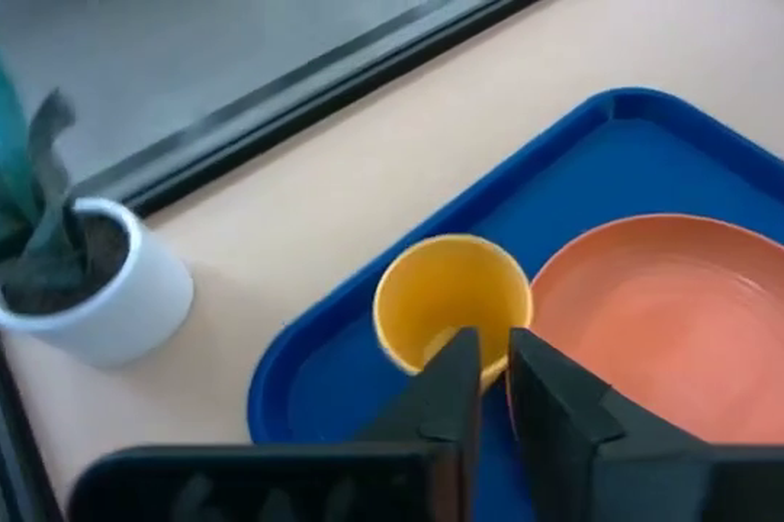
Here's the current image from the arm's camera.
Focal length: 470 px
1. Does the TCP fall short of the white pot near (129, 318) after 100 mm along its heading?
yes
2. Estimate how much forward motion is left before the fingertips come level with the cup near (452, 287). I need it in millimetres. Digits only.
175
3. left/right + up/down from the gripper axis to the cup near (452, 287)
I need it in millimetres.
10 left, 57 down
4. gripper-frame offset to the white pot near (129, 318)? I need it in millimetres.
260 left, 106 down, 229 forward
